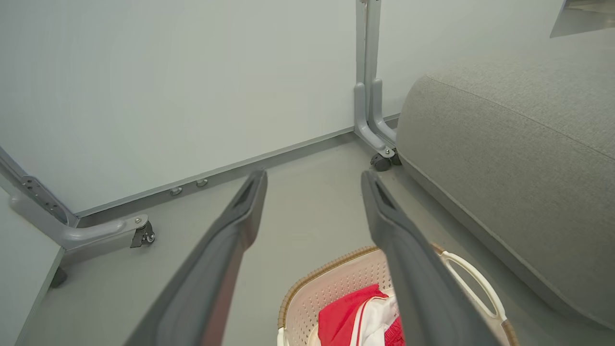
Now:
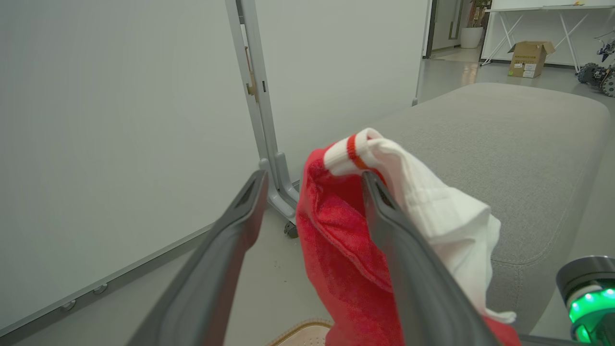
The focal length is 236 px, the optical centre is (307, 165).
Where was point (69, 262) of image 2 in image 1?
[177, 152]
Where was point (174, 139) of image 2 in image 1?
[278, 44]
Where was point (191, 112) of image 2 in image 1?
[298, 14]
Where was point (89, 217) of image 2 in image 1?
[197, 112]
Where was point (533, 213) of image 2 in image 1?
out of view
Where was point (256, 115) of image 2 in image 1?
[361, 28]
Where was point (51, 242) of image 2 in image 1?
[165, 130]
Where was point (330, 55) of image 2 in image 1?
out of view
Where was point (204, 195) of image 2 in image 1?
[296, 112]
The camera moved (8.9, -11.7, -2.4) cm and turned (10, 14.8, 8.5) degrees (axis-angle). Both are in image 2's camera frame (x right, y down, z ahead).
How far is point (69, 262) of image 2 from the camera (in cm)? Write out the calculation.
Match in image 1: (177, 152)
Lens distortion: too large to triangulate
Depth ≈ 58.1 cm
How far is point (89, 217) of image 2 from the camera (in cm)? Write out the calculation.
Match in image 1: (197, 112)
Lens distortion: too large to triangulate
Depth ≈ 58.0 cm
